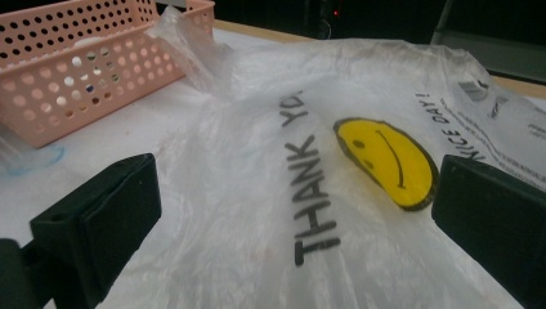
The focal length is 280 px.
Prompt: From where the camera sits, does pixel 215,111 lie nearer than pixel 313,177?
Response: No.

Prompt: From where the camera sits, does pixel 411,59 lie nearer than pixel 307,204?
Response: No.

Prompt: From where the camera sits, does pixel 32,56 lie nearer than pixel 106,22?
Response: Yes.

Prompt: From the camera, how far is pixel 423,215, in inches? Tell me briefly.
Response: Maybe 7.9 inches.

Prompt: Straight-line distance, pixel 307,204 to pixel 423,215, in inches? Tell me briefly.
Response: Just about 3.3 inches.

